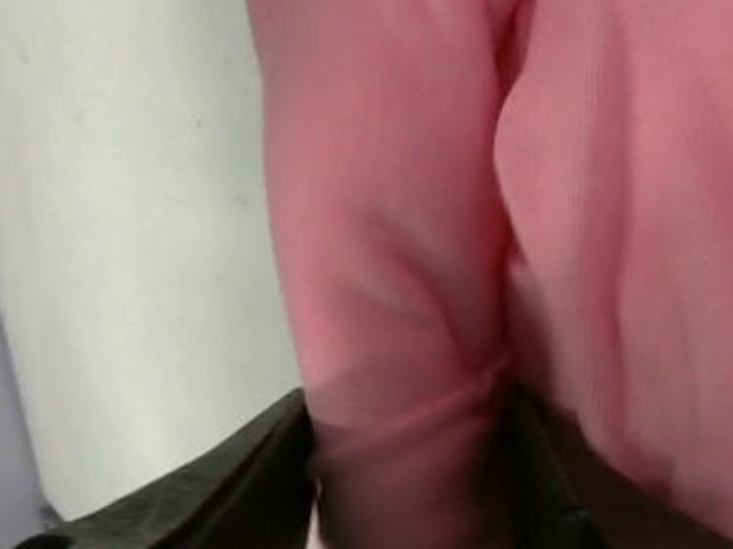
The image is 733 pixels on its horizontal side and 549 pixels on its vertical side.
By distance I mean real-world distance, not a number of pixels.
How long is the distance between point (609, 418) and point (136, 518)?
0.069m

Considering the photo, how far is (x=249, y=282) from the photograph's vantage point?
0.235 meters

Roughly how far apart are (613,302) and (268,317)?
0.444 ft

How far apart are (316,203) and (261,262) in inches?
4.19

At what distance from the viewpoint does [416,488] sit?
0.126m

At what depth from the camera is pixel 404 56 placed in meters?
0.116

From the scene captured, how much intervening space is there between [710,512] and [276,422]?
2.66 inches

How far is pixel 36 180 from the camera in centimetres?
41.0

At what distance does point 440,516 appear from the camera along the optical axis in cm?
12.8

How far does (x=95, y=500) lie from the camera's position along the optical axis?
466 mm

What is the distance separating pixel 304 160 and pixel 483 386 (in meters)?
0.047

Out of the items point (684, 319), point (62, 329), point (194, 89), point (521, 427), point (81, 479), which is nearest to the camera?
point (684, 319)

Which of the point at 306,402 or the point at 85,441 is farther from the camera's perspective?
the point at 85,441

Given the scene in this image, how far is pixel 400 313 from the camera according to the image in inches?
4.80

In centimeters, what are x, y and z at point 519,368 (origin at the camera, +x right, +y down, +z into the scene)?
(2.6, 1.6, 13.1)

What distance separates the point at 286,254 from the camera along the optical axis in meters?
0.129

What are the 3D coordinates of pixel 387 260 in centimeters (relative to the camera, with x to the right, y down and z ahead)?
(0.3, -0.2, 12.1)

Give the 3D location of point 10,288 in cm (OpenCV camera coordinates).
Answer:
(-23.0, 1.0, 52.4)

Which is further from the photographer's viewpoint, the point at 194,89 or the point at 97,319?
the point at 97,319

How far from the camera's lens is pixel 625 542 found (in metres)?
0.074

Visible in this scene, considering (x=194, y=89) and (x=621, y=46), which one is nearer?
(x=621, y=46)

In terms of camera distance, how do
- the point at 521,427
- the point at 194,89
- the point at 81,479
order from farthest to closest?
the point at 81,479 → the point at 194,89 → the point at 521,427
